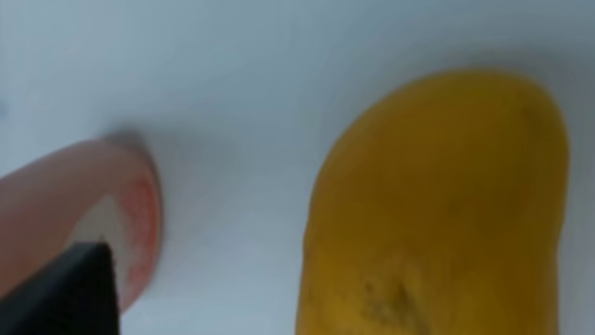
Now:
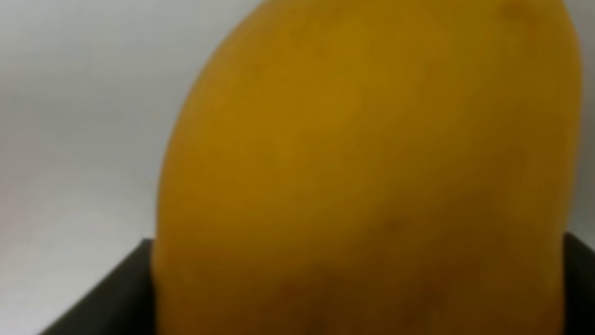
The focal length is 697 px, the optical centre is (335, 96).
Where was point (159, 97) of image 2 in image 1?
[305, 159]
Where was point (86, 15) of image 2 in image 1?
[267, 100]
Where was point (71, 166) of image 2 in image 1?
[238, 199]
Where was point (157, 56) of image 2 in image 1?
[308, 131]
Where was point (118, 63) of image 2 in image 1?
[282, 133]
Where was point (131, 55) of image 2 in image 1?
[292, 128]
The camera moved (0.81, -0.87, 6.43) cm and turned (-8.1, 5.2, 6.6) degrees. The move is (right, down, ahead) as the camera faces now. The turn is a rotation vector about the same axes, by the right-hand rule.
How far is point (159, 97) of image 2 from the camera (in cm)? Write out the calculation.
In image 1: (305, 159)
Lens distortion: small
Corrected for the turn = (305, 159) rotated by (8.1, -5.2, -6.6) degrees = (243, 67)
Shift in x = 243 − 159 = 84 px
Pixels from centre = 243 − 335 = -92 px
Depth = (focal length × move right − pixels from centre × move ahead) ÷ shift = (697 × 0.81 − (-92) × 6.43) ÷ 84 = (564.57 − (-591.56)) ÷ 84 = 1156.13 ÷ 84 = 13.8 cm
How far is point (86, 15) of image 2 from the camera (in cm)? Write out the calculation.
In image 1: (267, 100)
Lens distortion: small
Corrected for the turn = (267, 100) rotated by (8.1, -5.2, -6.6) degrees = (197, 12)
Shift in x = 197 − 86 = 111 px
Pixels from centre = 197 − 335 = -138 px
Depth = (focal length × move right − pixels from centre × move ahead) ÷ shift = (697 × 0.81 − (-138) × 6.43) ÷ 111 = (564.57 − (-887.34)) ÷ 111 = 1451.91 ÷ 111 = 13.1 cm
